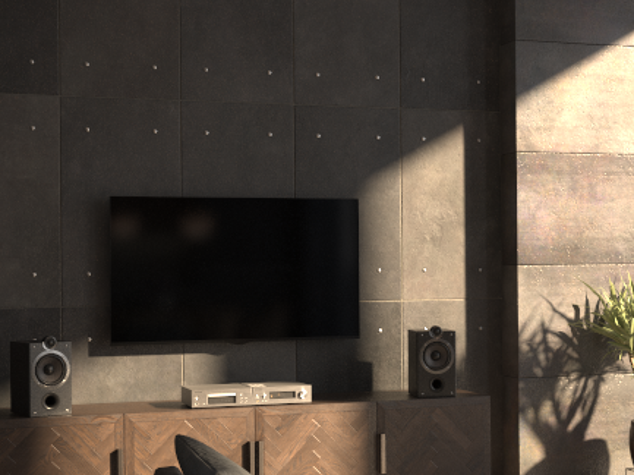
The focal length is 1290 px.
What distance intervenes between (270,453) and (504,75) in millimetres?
2432

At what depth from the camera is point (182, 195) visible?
651cm

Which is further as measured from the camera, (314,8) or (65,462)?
(314,8)

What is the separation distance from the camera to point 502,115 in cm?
699

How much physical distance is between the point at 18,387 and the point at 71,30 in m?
1.75

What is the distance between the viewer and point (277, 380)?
662cm

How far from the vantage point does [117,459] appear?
584 cm

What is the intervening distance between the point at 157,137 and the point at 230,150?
37 centimetres

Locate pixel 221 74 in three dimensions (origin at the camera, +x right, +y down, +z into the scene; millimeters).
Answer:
(-476, -821, 6580)

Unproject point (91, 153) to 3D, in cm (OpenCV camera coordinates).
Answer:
(-109, -41, 638)

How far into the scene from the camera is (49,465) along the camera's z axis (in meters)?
5.77

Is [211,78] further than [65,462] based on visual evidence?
Yes

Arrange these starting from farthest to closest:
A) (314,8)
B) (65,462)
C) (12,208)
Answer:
(314,8) → (12,208) → (65,462)

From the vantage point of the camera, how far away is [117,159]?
6420 mm

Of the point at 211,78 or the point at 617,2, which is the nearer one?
the point at 211,78

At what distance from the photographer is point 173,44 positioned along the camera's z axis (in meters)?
6.51

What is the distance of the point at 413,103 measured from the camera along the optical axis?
6878 millimetres

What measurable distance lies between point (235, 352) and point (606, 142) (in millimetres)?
2317

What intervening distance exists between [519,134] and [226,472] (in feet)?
14.3

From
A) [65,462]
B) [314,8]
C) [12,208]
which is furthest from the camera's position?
[314,8]

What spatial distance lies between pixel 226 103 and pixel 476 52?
1.42m

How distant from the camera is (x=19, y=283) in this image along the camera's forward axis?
6269 mm

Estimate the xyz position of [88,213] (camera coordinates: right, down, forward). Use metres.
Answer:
(-1.10, -0.12, 6.37)
